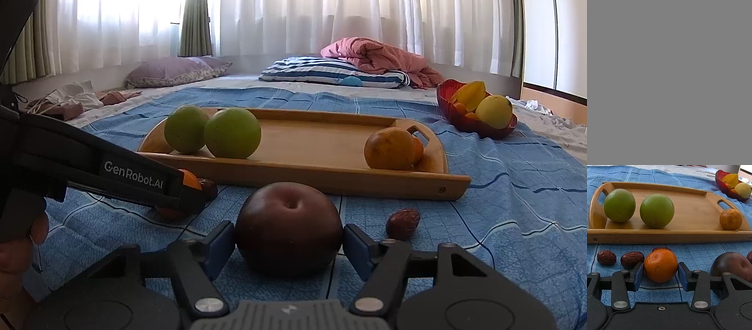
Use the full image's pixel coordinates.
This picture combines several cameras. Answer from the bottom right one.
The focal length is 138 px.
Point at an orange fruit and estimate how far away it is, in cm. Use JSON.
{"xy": [730, 219], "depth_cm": 25.6}
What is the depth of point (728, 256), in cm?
16.0
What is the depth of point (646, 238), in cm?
20.7
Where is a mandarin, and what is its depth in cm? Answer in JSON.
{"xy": [660, 266], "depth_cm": 13.4}
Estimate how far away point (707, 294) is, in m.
0.07
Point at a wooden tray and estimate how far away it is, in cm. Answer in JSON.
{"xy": [667, 236], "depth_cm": 21.3}
